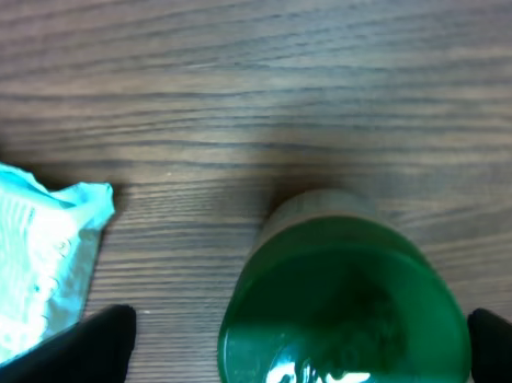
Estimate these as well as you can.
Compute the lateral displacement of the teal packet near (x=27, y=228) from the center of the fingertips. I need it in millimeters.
111 mm left.
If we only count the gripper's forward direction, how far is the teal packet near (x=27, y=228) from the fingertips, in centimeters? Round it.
Approx. 5 cm.
